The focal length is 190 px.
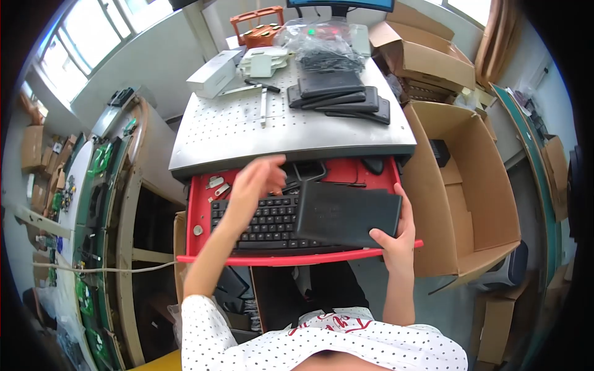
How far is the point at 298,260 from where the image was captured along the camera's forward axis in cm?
37.5

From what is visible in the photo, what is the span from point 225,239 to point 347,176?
32.4cm

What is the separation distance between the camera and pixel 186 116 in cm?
49.4

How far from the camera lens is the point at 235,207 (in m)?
0.262

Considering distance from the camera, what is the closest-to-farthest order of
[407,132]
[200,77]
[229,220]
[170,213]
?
[229,220] → [407,132] → [200,77] → [170,213]

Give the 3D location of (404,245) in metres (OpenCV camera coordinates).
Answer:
(0.169, 0.079, 0.243)

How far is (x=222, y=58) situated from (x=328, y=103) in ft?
1.267

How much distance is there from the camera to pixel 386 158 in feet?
1.464

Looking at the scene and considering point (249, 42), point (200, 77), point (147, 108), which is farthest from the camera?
point (147, 108)

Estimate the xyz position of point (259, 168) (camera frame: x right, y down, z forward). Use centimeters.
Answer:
(-4.6, -3.6, 26.4)

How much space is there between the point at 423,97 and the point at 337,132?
3.376 ft

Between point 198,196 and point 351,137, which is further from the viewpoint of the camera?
point 198,196

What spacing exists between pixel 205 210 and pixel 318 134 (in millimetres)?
350

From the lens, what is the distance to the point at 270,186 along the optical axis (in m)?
0.318

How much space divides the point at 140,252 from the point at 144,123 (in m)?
0.636

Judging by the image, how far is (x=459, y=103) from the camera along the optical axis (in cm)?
74.3

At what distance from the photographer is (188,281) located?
0.955 ft

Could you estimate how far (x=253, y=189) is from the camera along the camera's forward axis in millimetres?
259

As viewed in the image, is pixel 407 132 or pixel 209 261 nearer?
pixel 209 261

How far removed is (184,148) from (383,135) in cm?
51.4

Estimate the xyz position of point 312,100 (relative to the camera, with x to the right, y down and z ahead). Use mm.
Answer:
(48, -228, 422)

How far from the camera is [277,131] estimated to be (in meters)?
0.427
